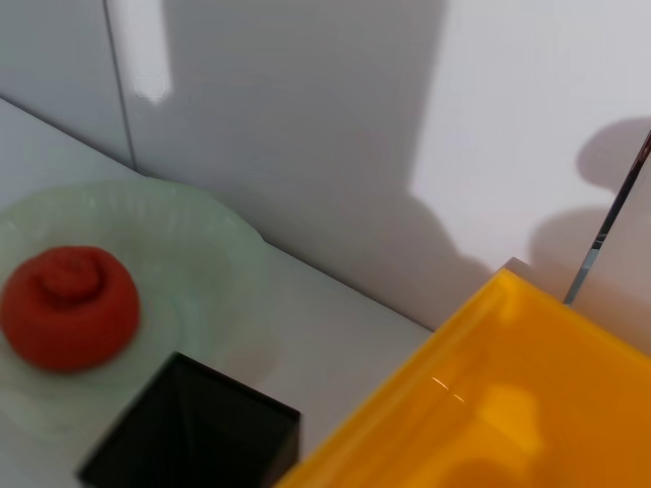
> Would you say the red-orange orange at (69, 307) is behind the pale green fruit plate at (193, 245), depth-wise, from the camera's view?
Nope.
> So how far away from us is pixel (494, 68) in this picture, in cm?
33.4
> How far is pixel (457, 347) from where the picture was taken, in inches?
12.8
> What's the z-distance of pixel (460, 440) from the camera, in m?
0.405
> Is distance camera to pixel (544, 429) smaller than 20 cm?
Nope.
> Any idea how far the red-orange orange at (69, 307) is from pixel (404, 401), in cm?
23.0
